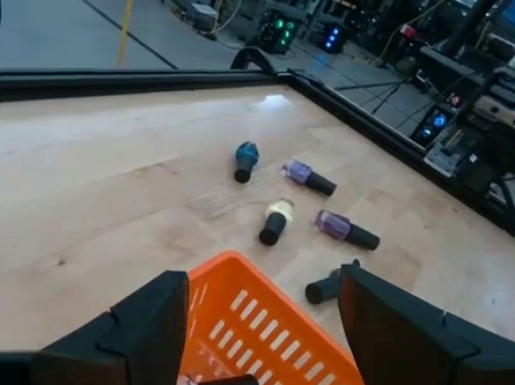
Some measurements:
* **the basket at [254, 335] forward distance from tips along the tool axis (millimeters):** 65
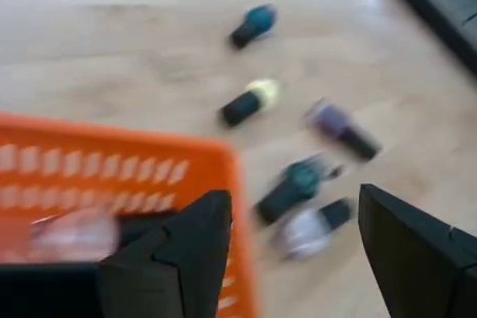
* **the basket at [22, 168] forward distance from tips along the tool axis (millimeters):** 20
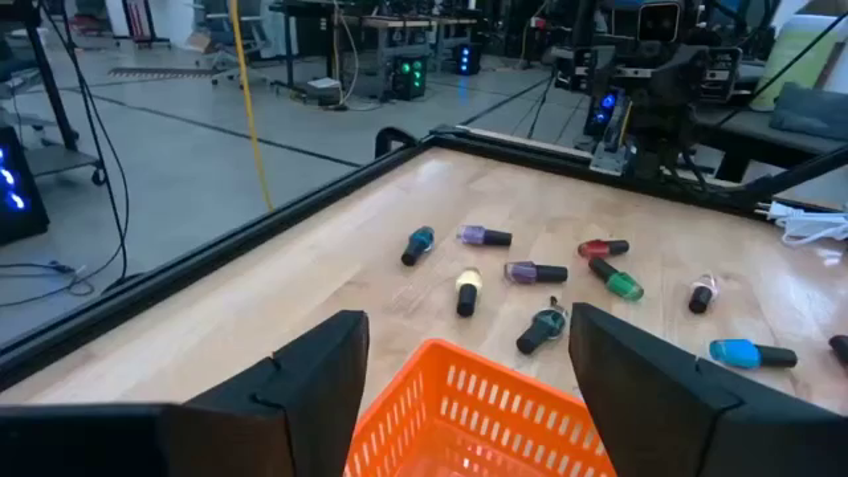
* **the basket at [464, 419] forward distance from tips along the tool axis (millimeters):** 121
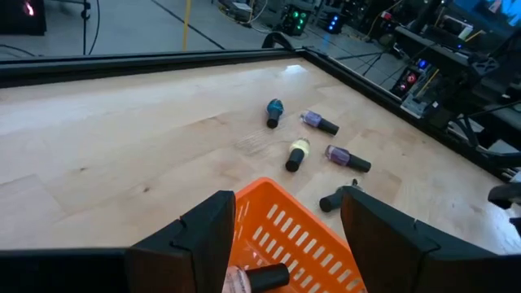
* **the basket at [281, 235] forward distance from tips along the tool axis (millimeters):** 65
